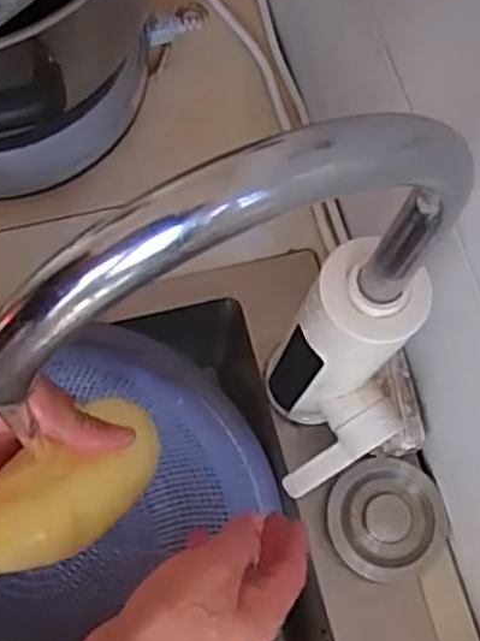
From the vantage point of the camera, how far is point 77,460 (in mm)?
431

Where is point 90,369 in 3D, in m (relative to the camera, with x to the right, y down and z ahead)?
(-0.121, 0.040, 0.597)

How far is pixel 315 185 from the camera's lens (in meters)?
0.20

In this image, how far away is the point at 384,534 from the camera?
523mm

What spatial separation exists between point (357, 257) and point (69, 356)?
0.29 metres

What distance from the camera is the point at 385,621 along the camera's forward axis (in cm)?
51.3

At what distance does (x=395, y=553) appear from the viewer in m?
0.52

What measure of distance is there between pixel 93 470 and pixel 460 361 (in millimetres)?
353

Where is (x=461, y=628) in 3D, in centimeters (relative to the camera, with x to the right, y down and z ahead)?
(15.0, 20.9, 51.1)

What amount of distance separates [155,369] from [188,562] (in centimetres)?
22.0

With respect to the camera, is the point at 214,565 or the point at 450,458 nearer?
the point at 214,565

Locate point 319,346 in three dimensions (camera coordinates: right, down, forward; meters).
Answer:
(0.044, 0.015, 0.409)

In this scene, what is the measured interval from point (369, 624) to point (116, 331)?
0.911 ft

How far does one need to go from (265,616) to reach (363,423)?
135 mm

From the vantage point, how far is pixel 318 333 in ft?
1.32

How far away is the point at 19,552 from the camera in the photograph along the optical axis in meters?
0.43

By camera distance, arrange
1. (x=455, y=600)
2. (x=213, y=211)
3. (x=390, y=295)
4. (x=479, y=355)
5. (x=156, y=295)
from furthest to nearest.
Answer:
(x=479, y=355) → (x=156, y=295) → (x=455, y=600) → (x=390, y=295) → (x=213, y=211)

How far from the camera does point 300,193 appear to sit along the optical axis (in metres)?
0.20

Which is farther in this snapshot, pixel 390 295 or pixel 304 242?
pixel 304 242

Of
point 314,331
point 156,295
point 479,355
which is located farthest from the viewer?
point 479,355

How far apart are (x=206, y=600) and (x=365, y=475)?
193mm

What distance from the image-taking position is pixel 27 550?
0.43 m
